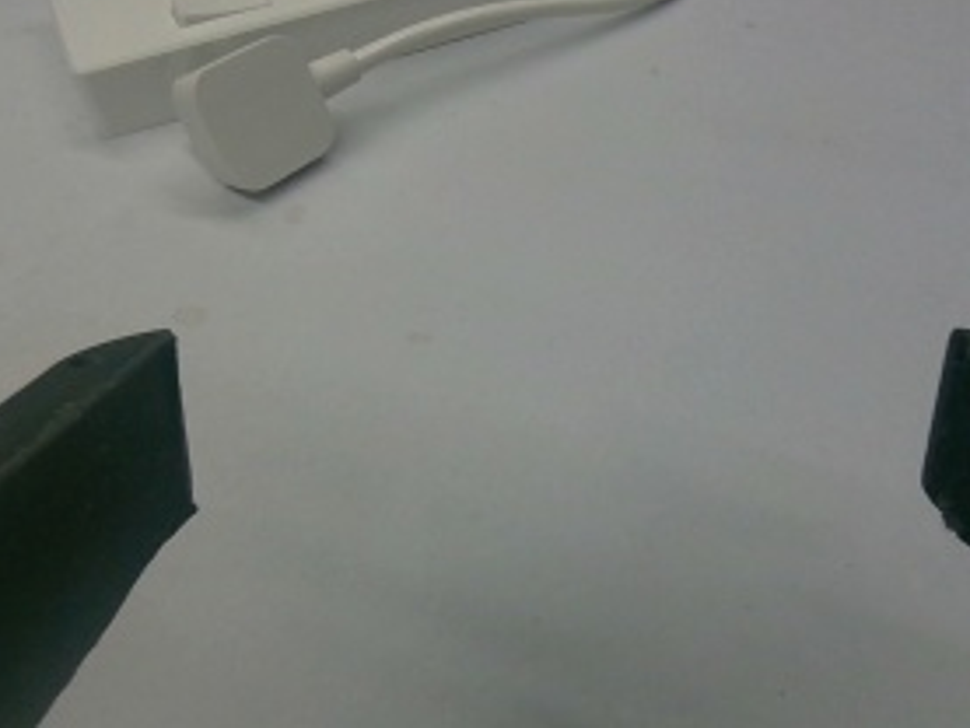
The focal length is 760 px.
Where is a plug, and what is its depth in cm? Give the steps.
Position in the image: (250, 99)
Edges: (192, 148), (321, 84)
Span in pixels = sqrt((321 - 192)^2 + (148 - 84)^2) = 144 px
Physical span: about 4.0 cm
Depth = focal length * physical span / span in pixels = 760 * 4.0 / 144 = 21.1 cm
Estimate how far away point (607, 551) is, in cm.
15.3
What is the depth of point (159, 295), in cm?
19.7
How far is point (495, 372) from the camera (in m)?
0.182
